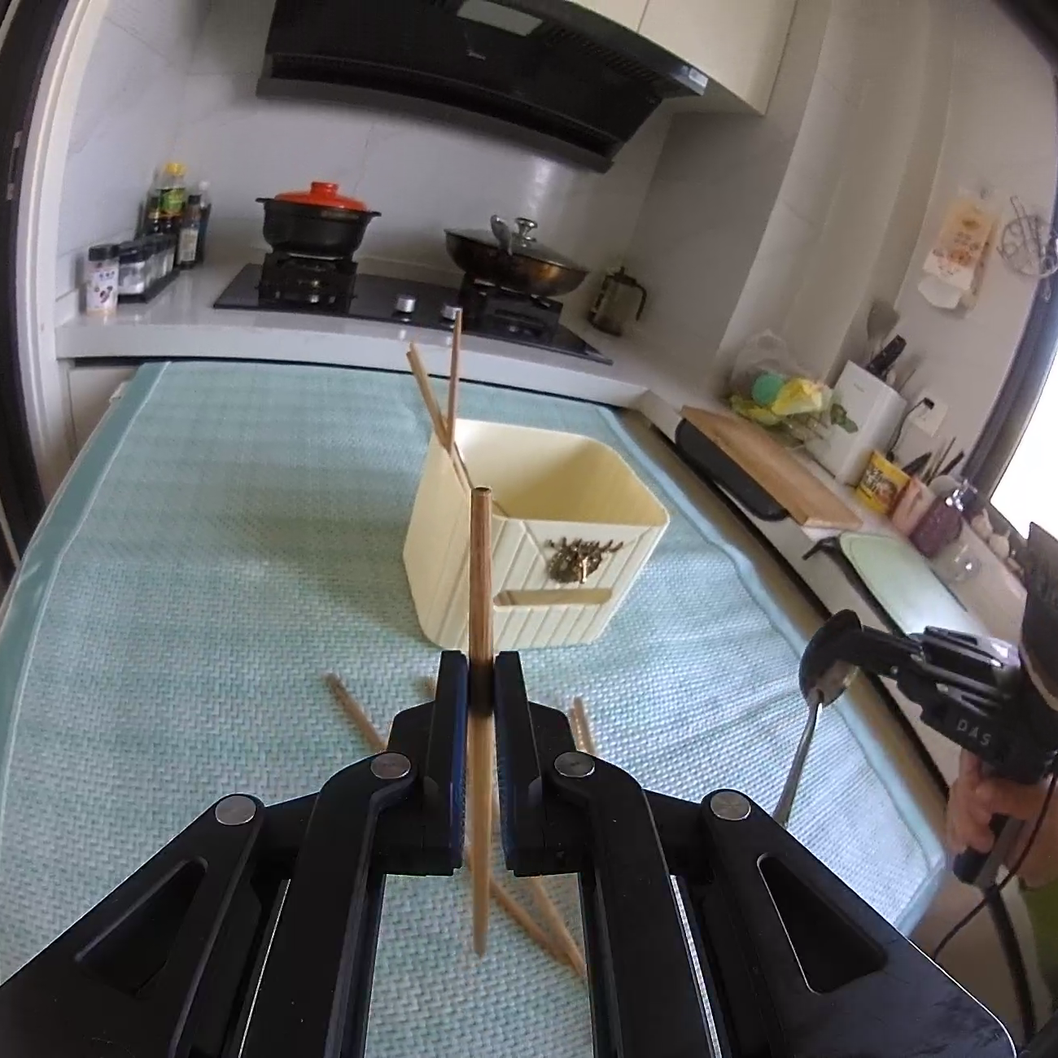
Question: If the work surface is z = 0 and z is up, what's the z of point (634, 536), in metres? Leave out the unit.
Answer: 0.118

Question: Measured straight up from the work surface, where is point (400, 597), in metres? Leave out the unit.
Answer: 0.000

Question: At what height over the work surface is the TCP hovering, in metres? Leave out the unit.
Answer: 0.181

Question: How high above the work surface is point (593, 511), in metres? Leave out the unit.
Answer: 0.076

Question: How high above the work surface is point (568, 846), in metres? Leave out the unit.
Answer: 0.217

